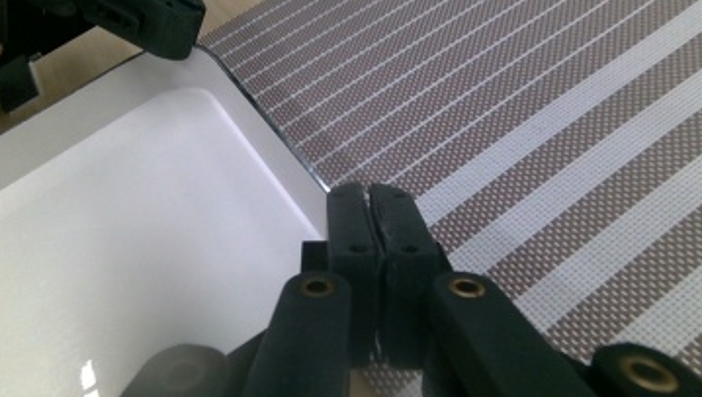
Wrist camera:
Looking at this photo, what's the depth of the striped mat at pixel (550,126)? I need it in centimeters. 15.8
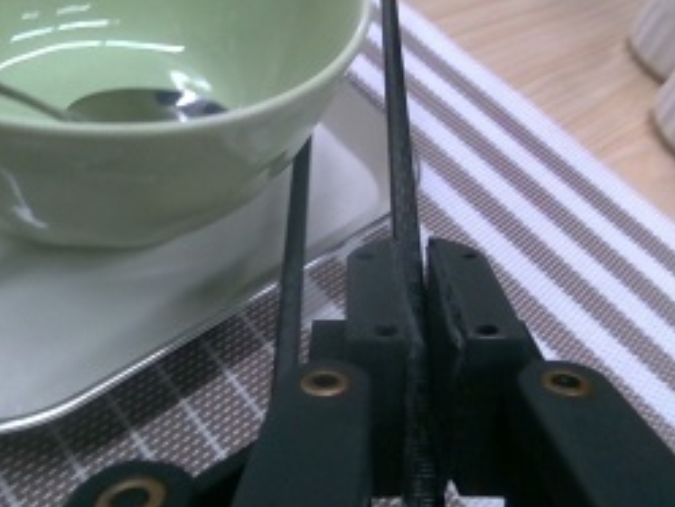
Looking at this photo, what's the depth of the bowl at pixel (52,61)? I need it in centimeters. 17.7
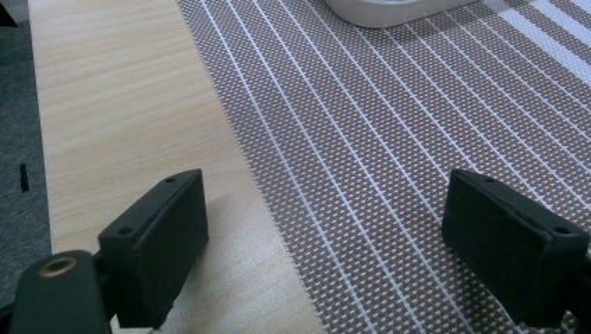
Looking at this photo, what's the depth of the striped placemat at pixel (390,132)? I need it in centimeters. 12.2
